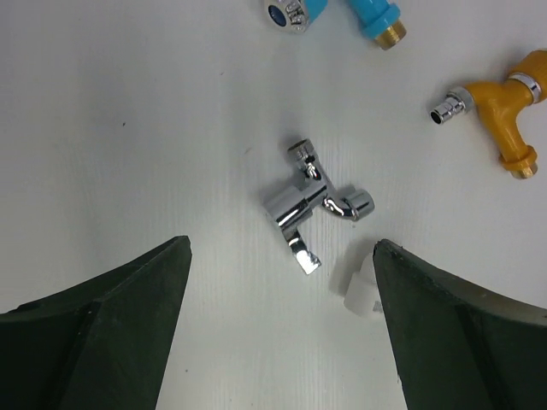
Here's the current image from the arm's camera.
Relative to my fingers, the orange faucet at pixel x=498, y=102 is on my right.
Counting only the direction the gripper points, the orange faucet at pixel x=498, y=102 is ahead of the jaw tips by one hundred fifty-eight millimetres.
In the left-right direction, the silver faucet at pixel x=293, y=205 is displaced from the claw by ten millimetres to the right.
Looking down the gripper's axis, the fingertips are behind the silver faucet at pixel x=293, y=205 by seventy-five millimetres.
